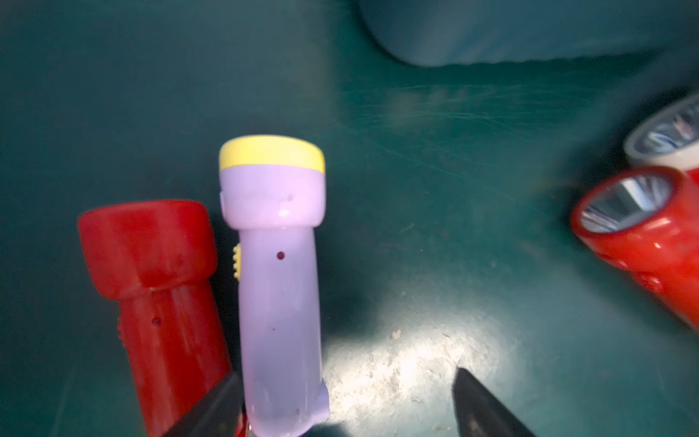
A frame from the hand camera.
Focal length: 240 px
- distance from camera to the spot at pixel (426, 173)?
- 0.144 m.
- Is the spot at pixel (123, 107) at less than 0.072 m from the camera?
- No.
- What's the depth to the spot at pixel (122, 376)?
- 0.130 m.
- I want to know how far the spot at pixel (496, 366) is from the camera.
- 0.147 m.
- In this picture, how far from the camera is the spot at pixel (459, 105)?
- 0.145 m.
